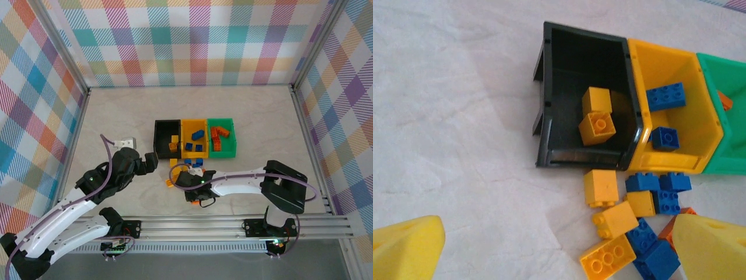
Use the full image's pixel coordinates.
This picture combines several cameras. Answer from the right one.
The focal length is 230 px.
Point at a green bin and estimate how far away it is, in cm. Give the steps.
Position in the image: (728, 73)
Endpoints: (721, 57), (721, 174)
Span in the image = 174 - 57 = 117 px
Actual span ~ 18.4 cm
Depth = focal length * actual span / span in the image = 230 * 18.4 / 117 = 36.2 cm
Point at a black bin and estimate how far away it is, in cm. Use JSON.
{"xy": [547, 116], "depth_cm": 24.3}
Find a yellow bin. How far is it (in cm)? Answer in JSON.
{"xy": [690, 125], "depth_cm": 34.0}
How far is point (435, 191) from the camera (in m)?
0.257
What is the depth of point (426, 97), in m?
0.295
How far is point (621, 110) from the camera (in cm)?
30.4
